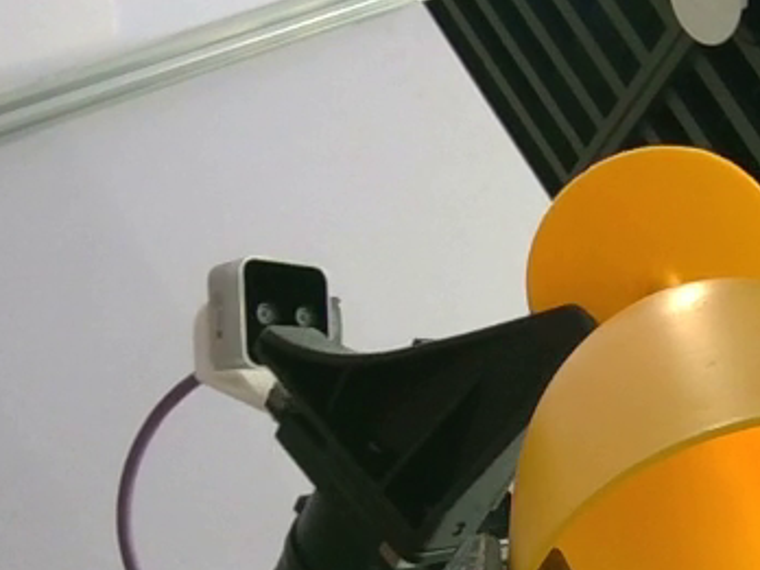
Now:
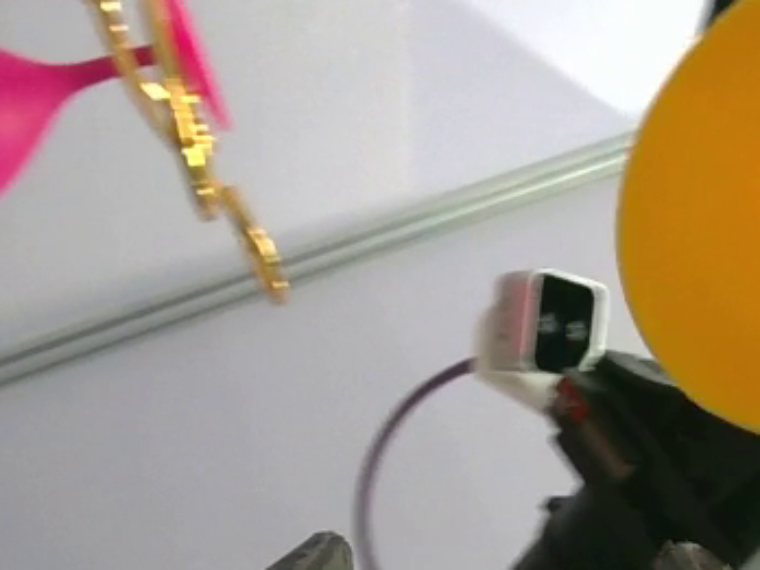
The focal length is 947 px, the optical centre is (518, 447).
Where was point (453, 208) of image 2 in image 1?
[175, 57]
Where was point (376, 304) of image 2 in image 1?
[90, 174]
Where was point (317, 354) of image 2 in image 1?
[21, 237]
